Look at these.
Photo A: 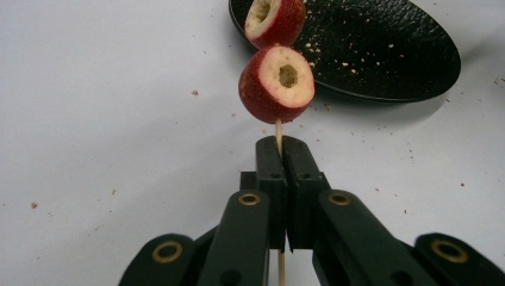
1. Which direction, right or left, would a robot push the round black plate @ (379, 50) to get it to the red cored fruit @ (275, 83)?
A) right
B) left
B
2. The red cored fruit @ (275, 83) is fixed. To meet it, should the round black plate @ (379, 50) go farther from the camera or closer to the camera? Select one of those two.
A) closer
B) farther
A
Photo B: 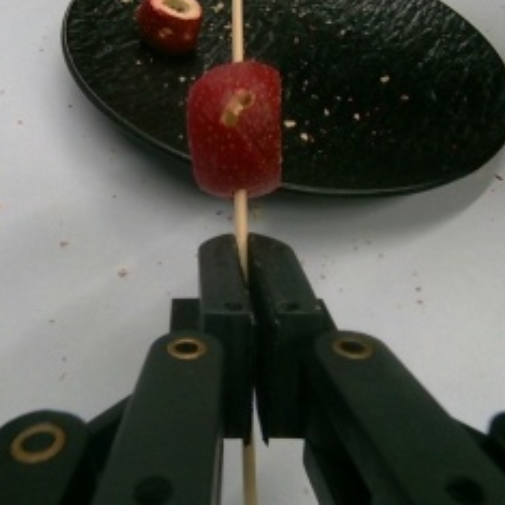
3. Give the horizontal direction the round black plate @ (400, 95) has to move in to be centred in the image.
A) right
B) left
B
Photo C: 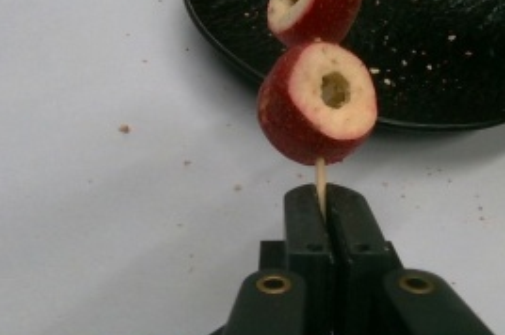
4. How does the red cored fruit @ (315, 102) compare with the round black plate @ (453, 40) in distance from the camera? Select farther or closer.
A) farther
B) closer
B
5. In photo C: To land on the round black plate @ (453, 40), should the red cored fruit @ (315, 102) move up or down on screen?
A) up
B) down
A
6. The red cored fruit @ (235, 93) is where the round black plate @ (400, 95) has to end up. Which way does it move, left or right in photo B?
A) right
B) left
B
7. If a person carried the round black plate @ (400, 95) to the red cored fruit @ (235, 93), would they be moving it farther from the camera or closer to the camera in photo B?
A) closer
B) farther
A
